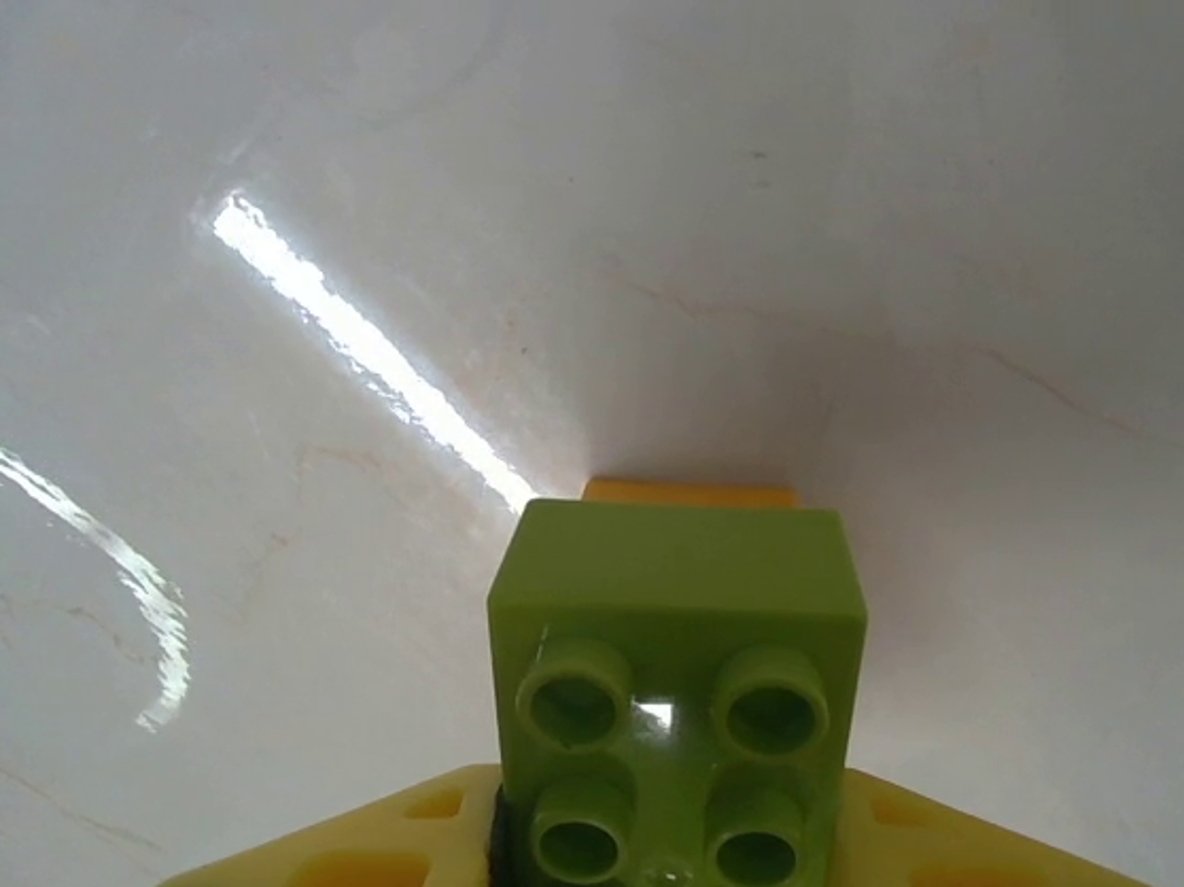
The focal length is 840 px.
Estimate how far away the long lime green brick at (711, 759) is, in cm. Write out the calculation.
Actual span ~ 3.1 cm
Opposite edges: (503, 759), (843, 759)
Span in the image = 843 - 503 = 340 px
Distance from the camera = focal length * actual span / span in the image = 840 * 3.1 / 340 = 7.7 cm
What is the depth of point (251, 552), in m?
0.139
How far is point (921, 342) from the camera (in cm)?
11.4
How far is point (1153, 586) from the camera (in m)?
0.127
